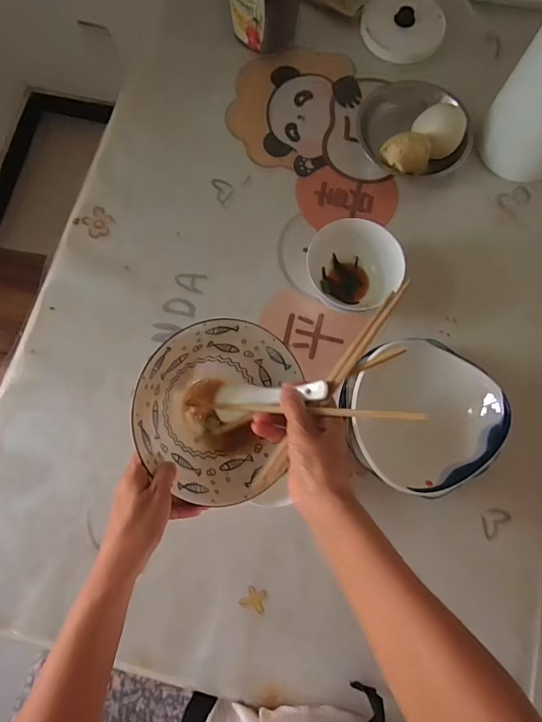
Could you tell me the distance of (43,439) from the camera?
23.26 inches

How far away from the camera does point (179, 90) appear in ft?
2.435

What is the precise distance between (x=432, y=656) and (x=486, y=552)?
343 mm

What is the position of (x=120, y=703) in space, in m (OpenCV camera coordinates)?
(-0.291, 0.659, 0.802)

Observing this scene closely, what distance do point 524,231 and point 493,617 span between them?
0.594m

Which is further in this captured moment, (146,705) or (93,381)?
(146,705)

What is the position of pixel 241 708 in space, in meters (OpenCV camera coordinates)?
(-0.035, 0.419, 0.499)

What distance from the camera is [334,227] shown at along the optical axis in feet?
2.022

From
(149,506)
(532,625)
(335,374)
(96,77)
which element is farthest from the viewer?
(96,77)

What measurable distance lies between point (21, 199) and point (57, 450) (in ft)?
4.274

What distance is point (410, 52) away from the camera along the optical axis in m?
0.781

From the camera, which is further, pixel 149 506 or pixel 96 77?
pixel 96 77

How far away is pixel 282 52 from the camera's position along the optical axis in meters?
0.773

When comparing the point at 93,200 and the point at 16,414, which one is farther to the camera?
the point at 93,200

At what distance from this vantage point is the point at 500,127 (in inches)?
26.07

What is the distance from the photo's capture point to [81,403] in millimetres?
601

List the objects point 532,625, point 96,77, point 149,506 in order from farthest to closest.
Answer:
point 96,77
point 532,625
point 149,506

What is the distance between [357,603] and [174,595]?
1.101ft

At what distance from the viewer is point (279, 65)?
2.510ft

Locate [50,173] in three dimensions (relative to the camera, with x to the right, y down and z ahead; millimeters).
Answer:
(-799, -678, 1565)

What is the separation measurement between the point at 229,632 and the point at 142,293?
49.6 centimetres

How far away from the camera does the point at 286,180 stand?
71.2cm

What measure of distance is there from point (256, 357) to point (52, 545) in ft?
1.255
